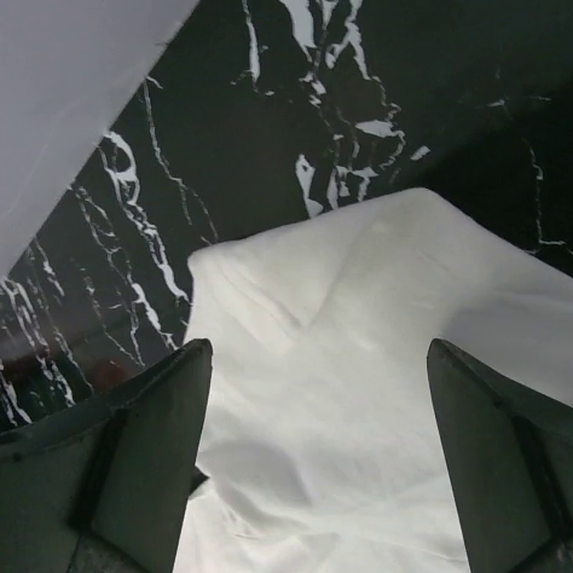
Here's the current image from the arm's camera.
### Forward distance along the tool axis, fingertips to the white cloth at pixel (x=320, y=312)?
A: 1.0 inches B: 1.7 inches C: 3.1 inches D: 5.5 inches
A: 1.0 inches

